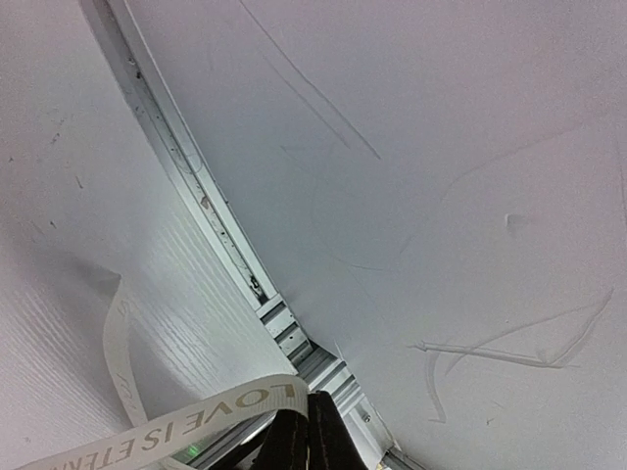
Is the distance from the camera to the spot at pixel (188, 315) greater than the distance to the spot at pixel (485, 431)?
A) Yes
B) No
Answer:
A
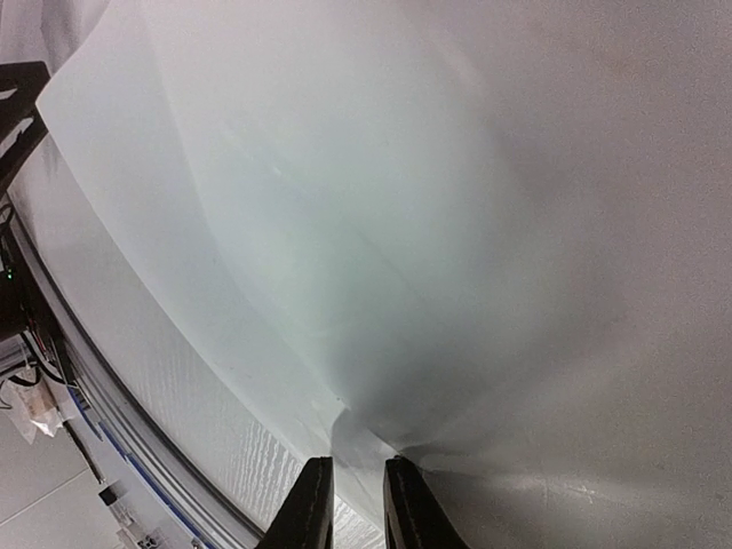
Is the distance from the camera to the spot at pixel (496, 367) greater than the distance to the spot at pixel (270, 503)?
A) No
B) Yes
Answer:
A
